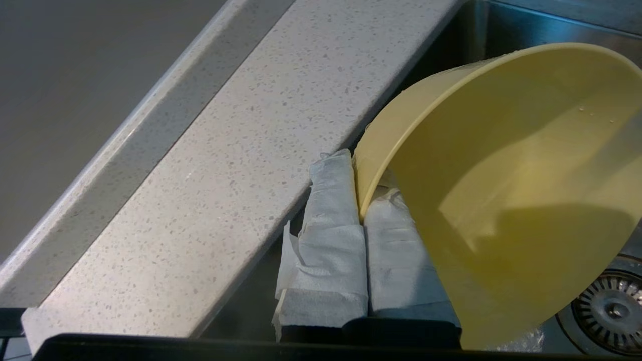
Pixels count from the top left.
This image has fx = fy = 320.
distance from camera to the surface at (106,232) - 12.2 in
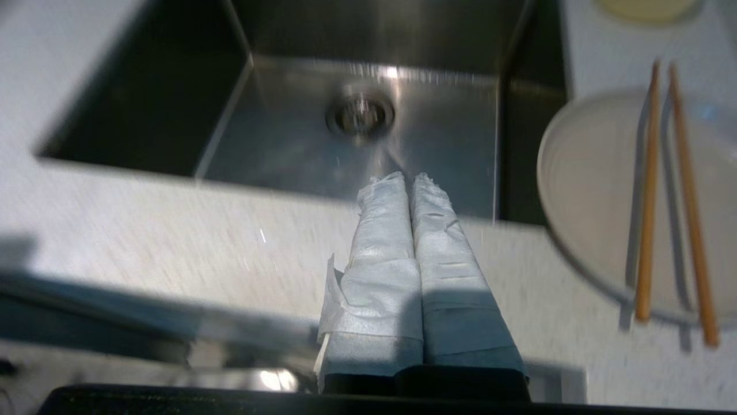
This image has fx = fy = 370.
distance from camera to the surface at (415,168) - 23.5 in
